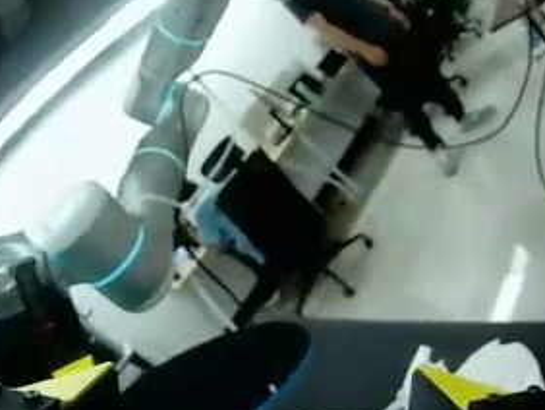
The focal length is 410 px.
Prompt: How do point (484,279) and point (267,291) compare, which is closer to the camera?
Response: point (484,279)

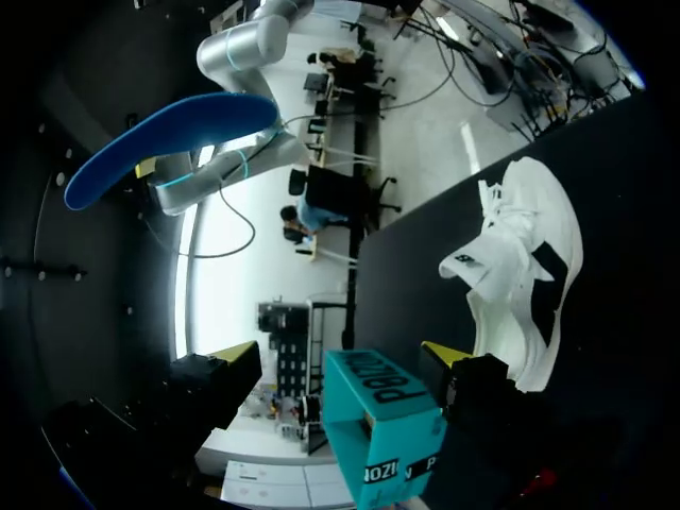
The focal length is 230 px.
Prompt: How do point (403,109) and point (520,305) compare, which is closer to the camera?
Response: point (520,305)

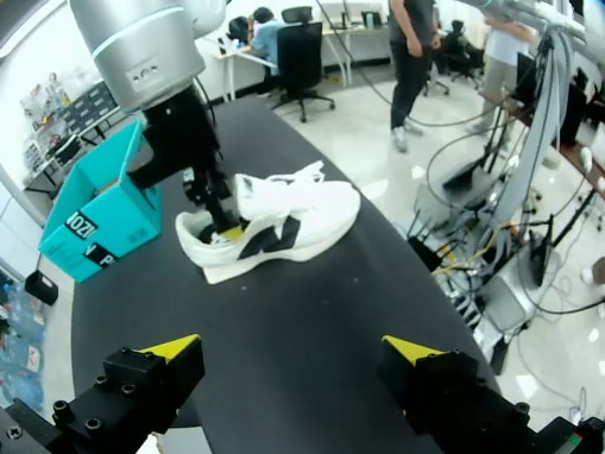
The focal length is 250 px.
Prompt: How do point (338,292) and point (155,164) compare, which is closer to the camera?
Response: point (155,164)

